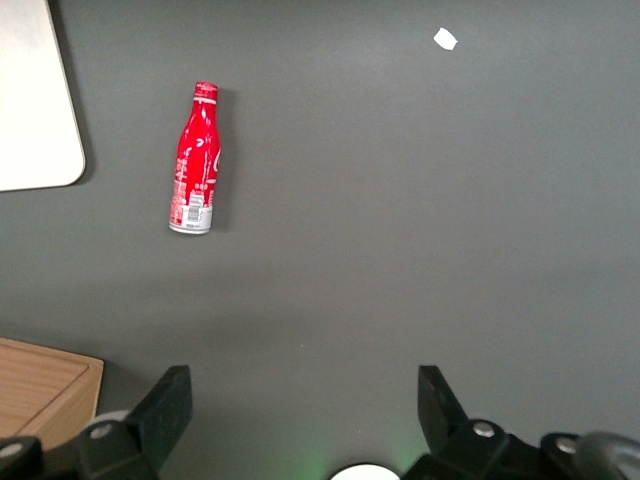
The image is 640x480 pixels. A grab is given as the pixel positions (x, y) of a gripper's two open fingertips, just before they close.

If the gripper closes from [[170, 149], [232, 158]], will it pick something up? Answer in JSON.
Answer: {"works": true}

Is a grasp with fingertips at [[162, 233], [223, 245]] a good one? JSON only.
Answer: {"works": false, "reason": "slips"}

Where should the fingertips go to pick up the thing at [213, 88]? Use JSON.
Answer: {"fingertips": [[173, 153], [228, 164]]}

